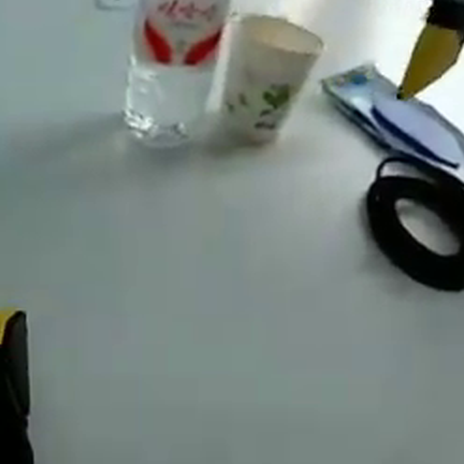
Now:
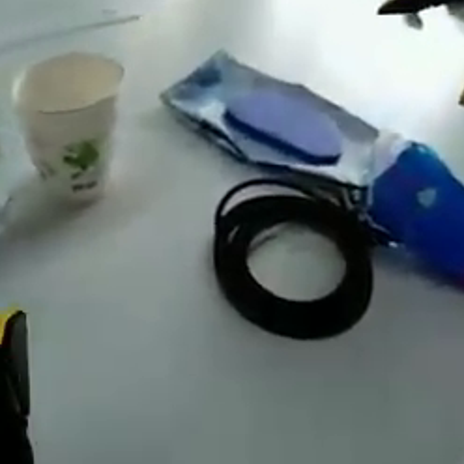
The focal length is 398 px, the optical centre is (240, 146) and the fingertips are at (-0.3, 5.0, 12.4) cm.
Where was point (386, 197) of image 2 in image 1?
out of view
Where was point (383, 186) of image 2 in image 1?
out of view
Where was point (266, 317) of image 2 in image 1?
[408, 260]
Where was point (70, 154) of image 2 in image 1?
[271, 92]
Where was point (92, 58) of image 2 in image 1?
[292, 26]
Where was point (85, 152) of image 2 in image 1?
[282, 94]
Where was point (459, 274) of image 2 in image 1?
out of view
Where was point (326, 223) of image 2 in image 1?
[450, 209]
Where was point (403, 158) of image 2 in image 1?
out of view
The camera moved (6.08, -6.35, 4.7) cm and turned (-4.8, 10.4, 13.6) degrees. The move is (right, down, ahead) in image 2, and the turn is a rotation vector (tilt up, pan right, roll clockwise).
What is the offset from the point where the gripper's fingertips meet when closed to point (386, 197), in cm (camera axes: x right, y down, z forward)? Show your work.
Same point in image 1: out of view, so can't triangulate
Estimated depth ~ 24.6 cm
Right of the camera ~ 9.5 cm
Down from the camera ~ 3.3 cm
From the fingertips = (right, down, depth) - fingertips = (9.5, 3.3, 24.6) - (-0.3, 5.0, 12.4) = (9.8, -1.7, 12.2) cm
Would the fingertips close on that exact spot? no
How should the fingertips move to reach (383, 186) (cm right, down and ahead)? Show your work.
Same point in image 1: out of view, so can't triangulate
Estimated depth ~ 24.8 cm
Right of the camera ~ 9.3 cm
Down from the camera ~ 2.6 cm
From the fingertips = (right, down, depth) - fingertips = (9.3, 2.6, 24.8) - (-0.3, 5.0, 12.4) = (9.6, -2.4, 12.4) cm
Would the fingertips close on that exact spot? no
